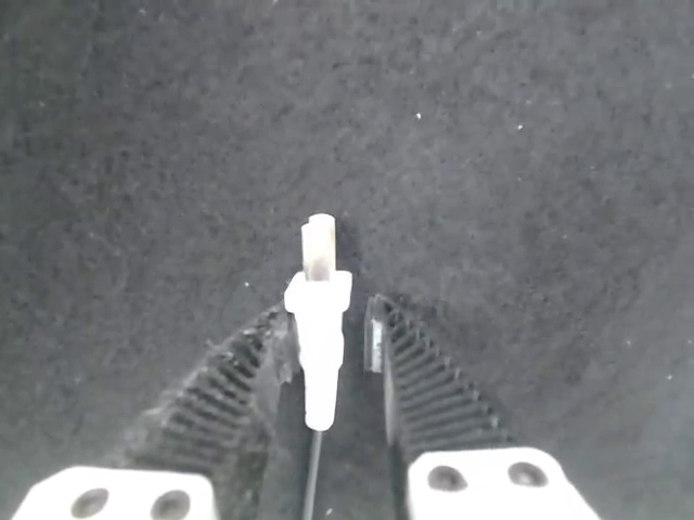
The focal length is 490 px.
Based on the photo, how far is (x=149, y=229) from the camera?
0.401 ft

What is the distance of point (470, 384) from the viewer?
97 millimetres

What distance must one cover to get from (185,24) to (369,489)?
133mm

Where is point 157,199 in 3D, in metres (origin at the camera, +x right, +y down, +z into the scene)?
(-0.045, -0.013, 0.121)

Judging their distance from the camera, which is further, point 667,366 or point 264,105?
point 667,366

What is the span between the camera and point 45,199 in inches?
4.63

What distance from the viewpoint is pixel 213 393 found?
94 millimetres

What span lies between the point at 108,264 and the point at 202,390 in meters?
0.05

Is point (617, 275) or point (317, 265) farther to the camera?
point (617, 275)

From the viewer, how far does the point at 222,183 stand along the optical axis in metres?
0.12

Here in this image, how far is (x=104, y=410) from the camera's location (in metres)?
0.13

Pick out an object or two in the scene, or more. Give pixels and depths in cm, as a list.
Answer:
- white two-prong plug [316,325]: 11.6 cm

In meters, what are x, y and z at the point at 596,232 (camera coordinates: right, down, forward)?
(0.071, -0.006, 0.138)

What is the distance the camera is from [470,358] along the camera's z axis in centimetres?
14.1

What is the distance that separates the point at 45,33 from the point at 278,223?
67mm

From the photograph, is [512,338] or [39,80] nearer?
[39,80]

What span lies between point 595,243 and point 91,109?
135 millimetres

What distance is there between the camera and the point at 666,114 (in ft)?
0.44
